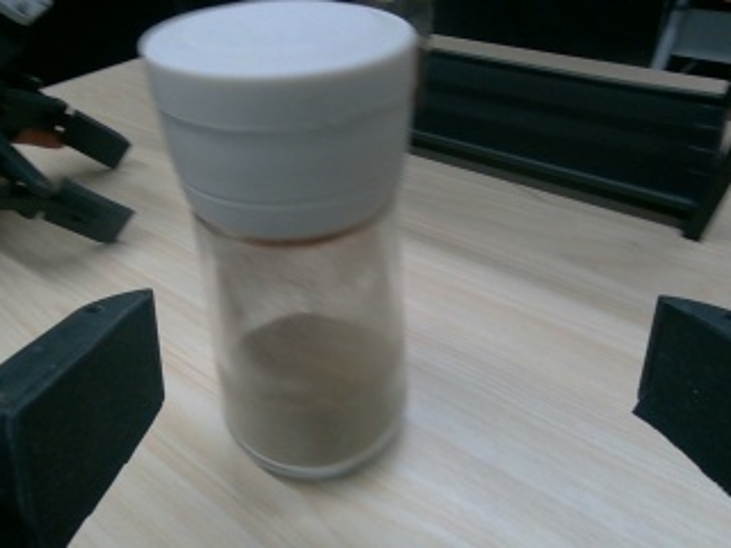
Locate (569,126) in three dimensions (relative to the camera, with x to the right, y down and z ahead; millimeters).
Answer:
(153, -110, 374)

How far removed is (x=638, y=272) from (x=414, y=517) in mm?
178

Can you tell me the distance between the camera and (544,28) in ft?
7.964

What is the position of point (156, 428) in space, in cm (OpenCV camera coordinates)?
(-7.9, 5.8, 18.4)

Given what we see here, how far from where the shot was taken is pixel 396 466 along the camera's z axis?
0.571 feet

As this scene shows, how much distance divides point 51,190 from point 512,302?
0.230m

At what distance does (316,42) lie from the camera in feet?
0.328

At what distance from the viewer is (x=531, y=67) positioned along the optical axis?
467 millimetres

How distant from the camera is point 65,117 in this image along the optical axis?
0.310 m

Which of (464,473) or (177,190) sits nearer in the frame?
(464,473)

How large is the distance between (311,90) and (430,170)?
0.868ft

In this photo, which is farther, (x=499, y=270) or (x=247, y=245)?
(x=499, y=270)

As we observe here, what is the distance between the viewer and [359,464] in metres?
0.170

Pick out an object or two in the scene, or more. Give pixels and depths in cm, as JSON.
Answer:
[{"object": "jar", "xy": [293, 240], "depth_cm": 10.9}]

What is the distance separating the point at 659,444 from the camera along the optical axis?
0.598 feet

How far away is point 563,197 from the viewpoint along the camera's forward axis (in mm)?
318

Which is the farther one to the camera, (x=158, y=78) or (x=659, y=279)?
(x=659, y=279)
